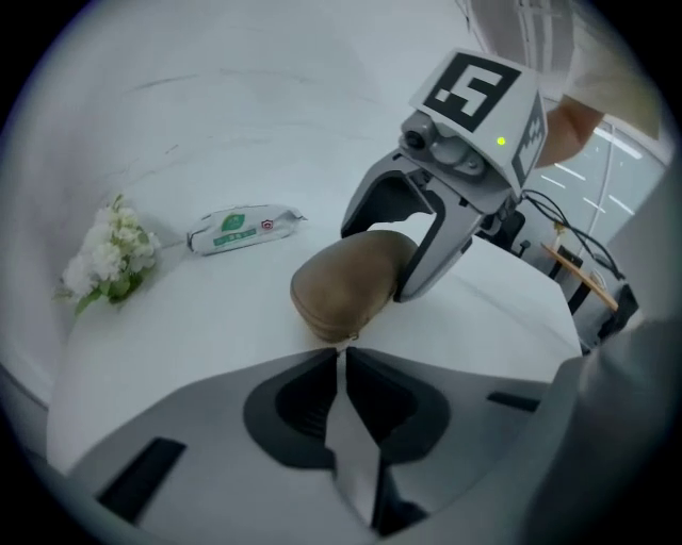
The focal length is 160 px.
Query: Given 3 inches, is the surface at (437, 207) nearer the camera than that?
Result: No.
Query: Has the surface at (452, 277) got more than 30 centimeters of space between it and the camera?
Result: No.
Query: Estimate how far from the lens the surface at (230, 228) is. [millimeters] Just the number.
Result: 201
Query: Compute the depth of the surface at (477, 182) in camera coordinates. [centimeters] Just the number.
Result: 7.8
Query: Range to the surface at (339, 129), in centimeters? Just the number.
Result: 28.6
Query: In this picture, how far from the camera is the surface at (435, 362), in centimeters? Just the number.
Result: 10.7
